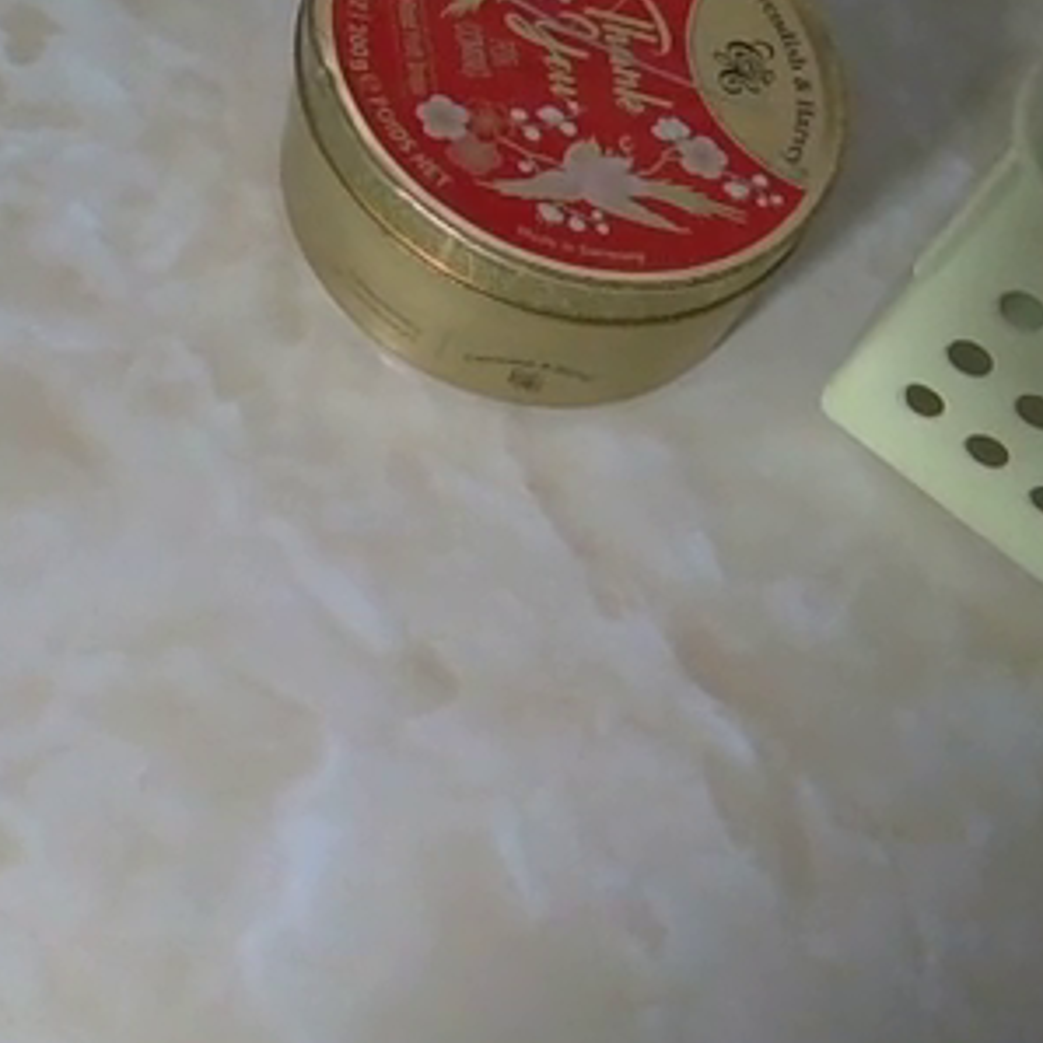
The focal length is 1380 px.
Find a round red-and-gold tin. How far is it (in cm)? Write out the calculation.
Pixel: (565, 141)
Opposite edges: (304, 3), (793, 247)
Size in pixels = √((793 - 304)² + (247 - 3)²) = 546 px
Real size ≈ 9.1 cm
Depth = focal length × real size / size in pixels = 1380 × 9.1 / 546 = 23.0 cm
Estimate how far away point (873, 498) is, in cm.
26.6
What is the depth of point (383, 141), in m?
0.221
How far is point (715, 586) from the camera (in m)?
0.252
